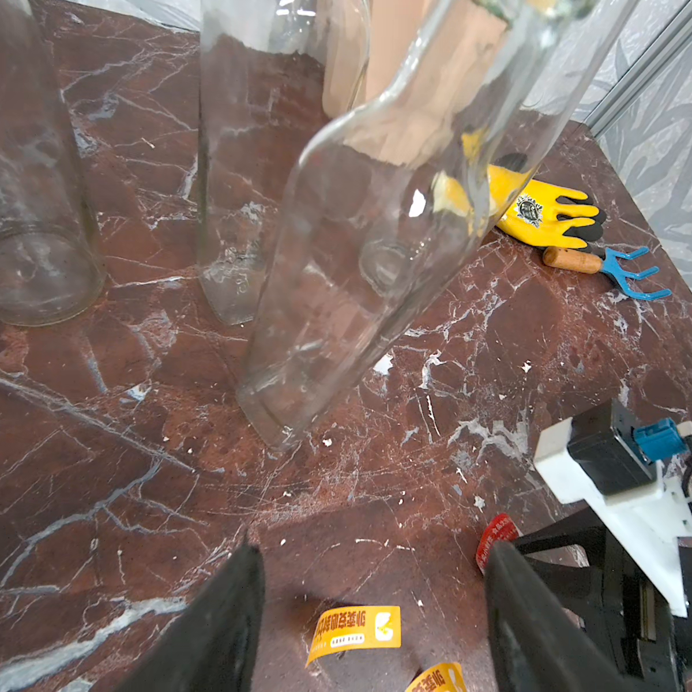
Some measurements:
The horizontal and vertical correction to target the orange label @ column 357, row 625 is 0.9 centimeters left and 15.8 centimeters down.
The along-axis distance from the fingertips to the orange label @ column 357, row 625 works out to 7.4 centimeters.
